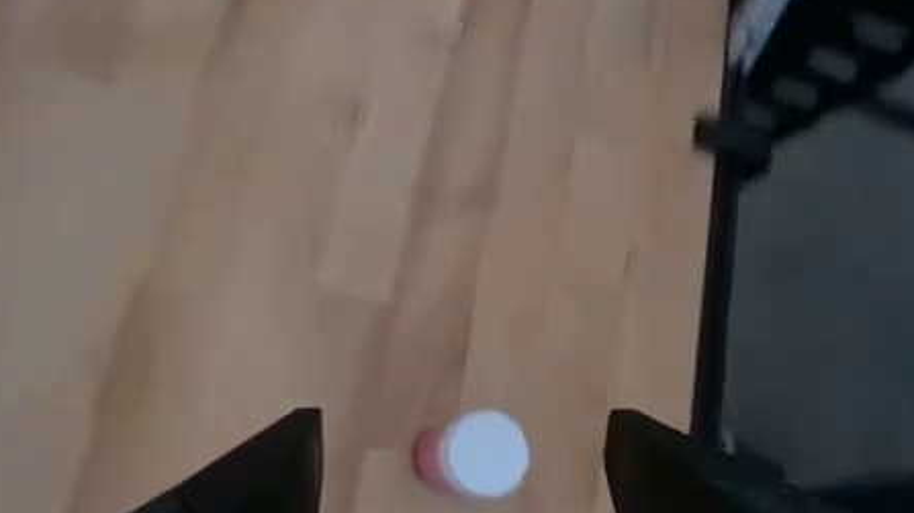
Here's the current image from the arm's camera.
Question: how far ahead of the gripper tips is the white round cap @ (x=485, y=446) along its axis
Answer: 6.6 in.

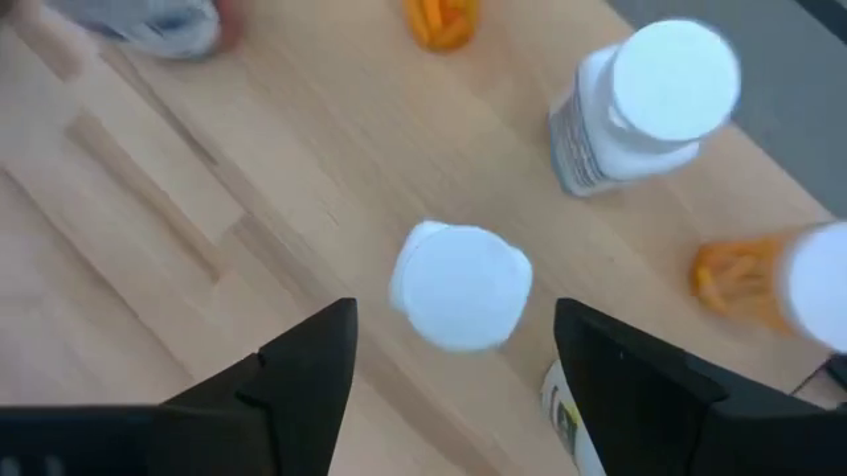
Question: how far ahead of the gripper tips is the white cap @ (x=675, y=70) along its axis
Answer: 2.2 in.

